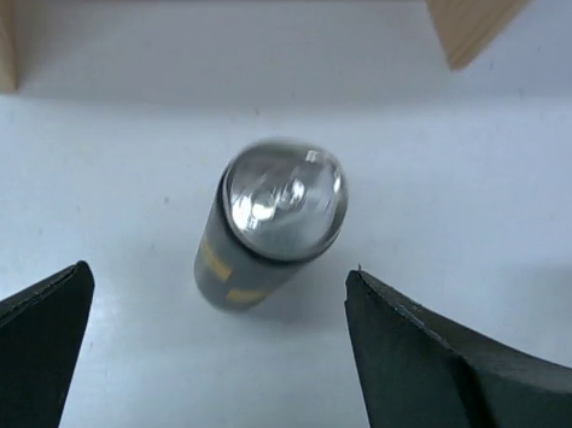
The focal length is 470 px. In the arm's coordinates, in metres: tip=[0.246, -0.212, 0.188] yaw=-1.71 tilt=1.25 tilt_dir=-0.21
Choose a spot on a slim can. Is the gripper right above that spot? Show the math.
Slim can: pixel (279, 206)
Where the gripper would land: (173, 342)
Gap right in the picture ≈ 0.029 m
Gap up in the picture ≈ 0.038 m
Picture right, in the arm's axes = (cos(yaw), sin(yaw)) = (cos(-1.71), sin(-1.71)) = (-0.139, -0.990)
Picture up, in the arm's axes = (-sin(yaw), cos(yaw)) = (0.990, -0.139)
Move = gap right × picture right + gap up × picture up = 0.029 × (-0.139, -0.990) + 0.038 × (0.990, -0.139) = (0.034, -0.034) m
Target = tip + move = (0.246, -0.212) + (0.034, -0.034) = (0.280, -0.246) m
Length of the move = √(0.034² + (-0.034)²) = 0.048 m
Lined up (within 0.02 m)? 0.048 ≥ 0.02, so no
